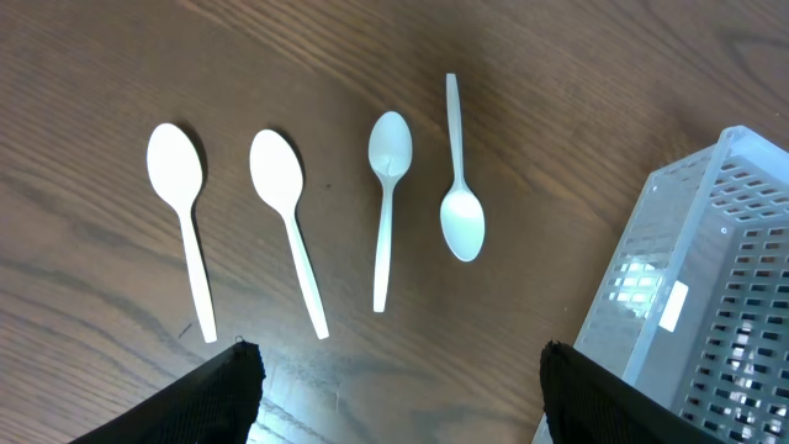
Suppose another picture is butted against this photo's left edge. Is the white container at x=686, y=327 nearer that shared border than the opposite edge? no
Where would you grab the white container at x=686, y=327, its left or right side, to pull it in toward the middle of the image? left
